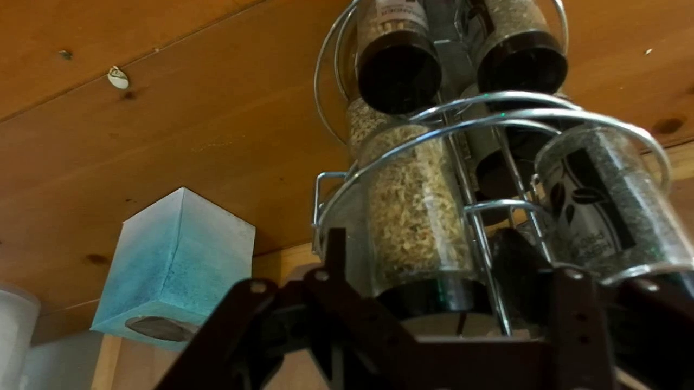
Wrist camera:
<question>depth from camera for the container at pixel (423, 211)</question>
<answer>Estimated at 14.8 cm.</answer>
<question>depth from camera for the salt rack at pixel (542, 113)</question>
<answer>Estimated at 16.7 cm.</answer>
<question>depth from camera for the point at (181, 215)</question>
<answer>Estimated at 41.7 cm.</answer>
